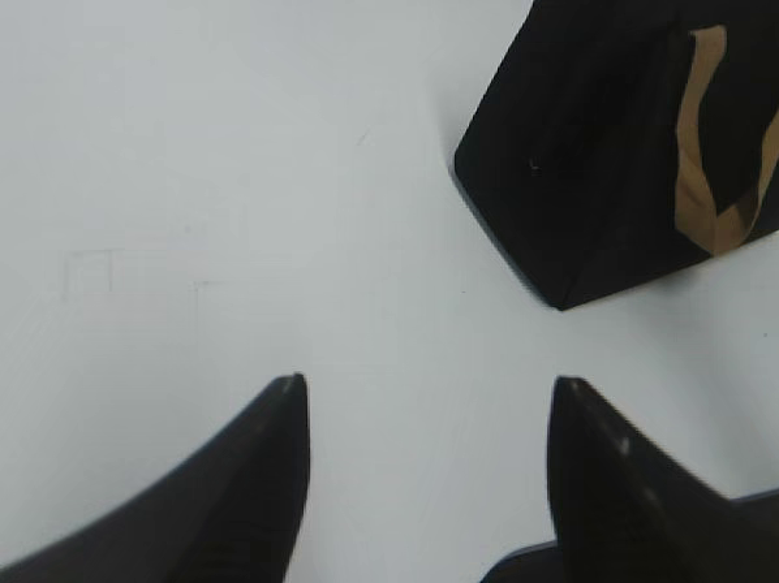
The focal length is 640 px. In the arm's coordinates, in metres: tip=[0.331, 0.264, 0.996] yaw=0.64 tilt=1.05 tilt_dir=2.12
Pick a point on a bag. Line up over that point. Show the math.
Bag: at (612, 152)
Going straight down, the gripper lands: below the picture
Gap right in the picture ≈ 0.118 m
Gap up in the picture ≈ 0.210 m
Picture right, in the arm's axes = (cos(yaw), sin(yaw)) = (cos(0.64), sin(0.64)) = (0.802, 0.597)
Picture up, in the arm's axes = (-sin(yaw), cos(yaw)) = (-0.597, 0.802)
Move = gap right × picture right + gap up × picture up = 0.118 × (0.802, 0.597) + 0.210 × (-0.597, 0.802) = (-0.031, 0.239) m
Target = tip + move = (0.331, 0.264) + (-0.031, 0.239) = (0.300, 0.503) m
Length of the move = √((-0.031)² + 0.239²) = 0.241 m
Lined up before the move (within 0.02 m)? 0.241 ≥ 0.02, so no
